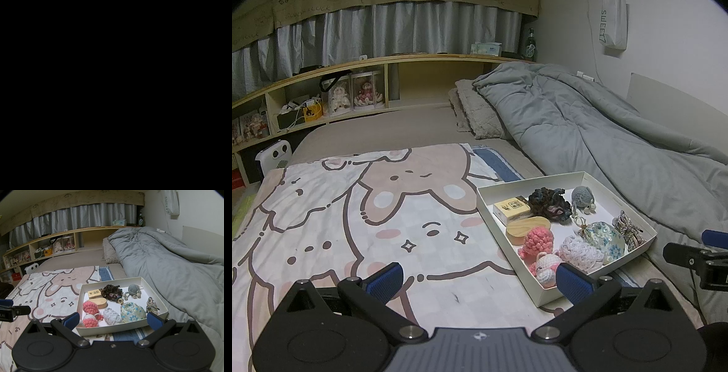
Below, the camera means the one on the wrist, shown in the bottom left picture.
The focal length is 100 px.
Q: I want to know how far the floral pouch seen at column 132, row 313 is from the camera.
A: Approximately 35.1 cm
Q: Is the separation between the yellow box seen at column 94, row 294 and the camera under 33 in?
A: Yep
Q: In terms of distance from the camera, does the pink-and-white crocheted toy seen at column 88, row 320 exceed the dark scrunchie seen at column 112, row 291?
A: Nope
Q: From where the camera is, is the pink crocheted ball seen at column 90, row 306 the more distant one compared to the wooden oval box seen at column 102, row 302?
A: Nope
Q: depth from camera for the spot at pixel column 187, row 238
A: Approximately 68.3 cm
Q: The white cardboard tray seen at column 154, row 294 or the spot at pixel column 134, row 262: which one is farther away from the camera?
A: The spot at pixel column 134, row 262
